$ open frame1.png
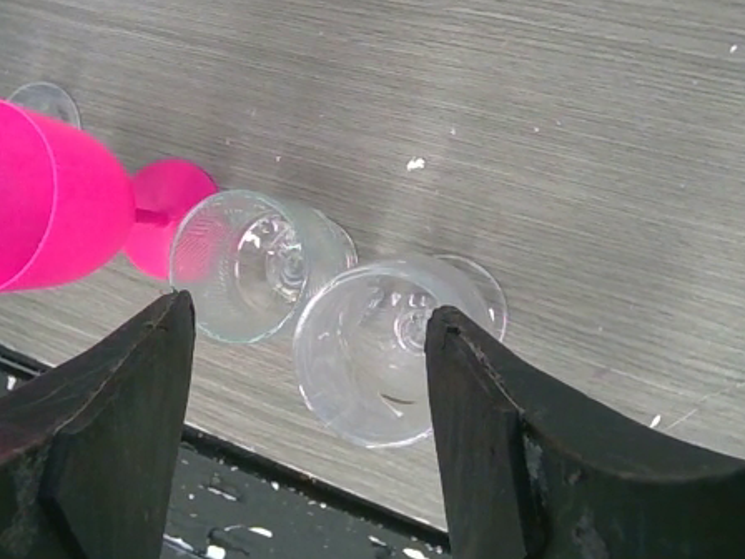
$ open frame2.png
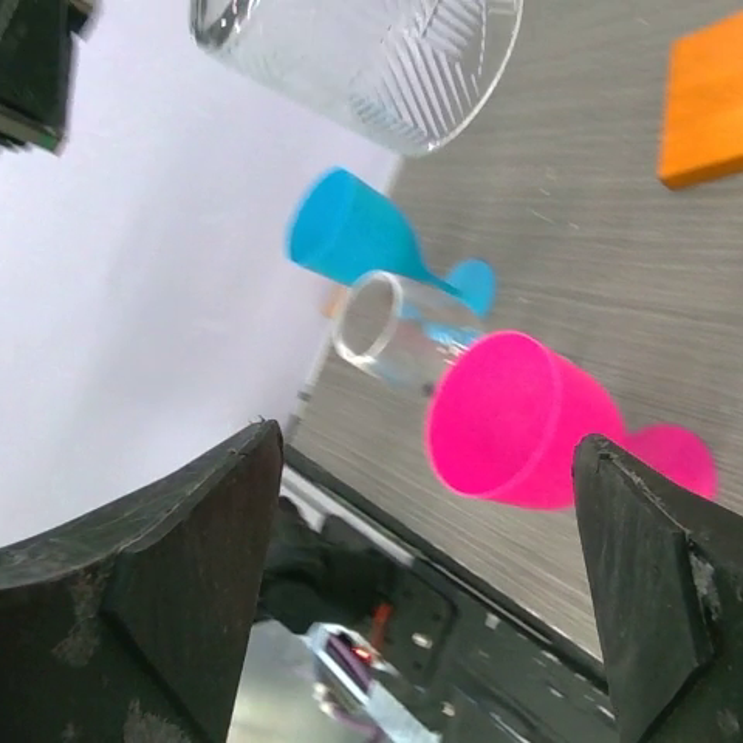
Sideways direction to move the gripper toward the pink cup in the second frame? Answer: right
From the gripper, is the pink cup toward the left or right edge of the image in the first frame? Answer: left
